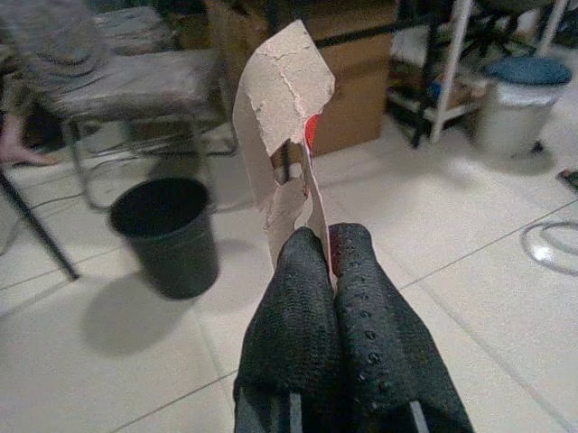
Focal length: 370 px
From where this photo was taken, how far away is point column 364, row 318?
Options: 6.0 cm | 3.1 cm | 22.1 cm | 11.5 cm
6.0 cm
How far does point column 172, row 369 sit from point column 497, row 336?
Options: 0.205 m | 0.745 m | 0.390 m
0.745 m
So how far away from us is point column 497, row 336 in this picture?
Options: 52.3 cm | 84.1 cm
84.1 cm
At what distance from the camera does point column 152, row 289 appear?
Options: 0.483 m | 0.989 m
0.989 m
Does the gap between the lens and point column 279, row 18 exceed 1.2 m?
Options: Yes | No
No
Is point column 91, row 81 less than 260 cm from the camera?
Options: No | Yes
Yes
